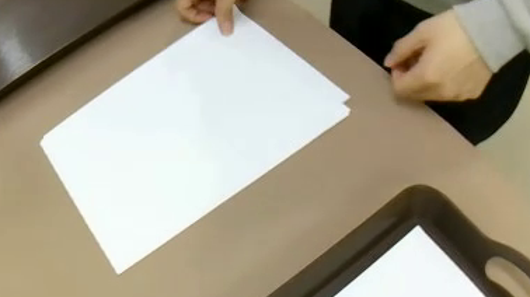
Along whichever side is longest, how long is the paper at pixel 205,118?
Options: 3.7 cm | 30.4 cm | 7.5 cm | 15.1 cm
-> 30.4 cm
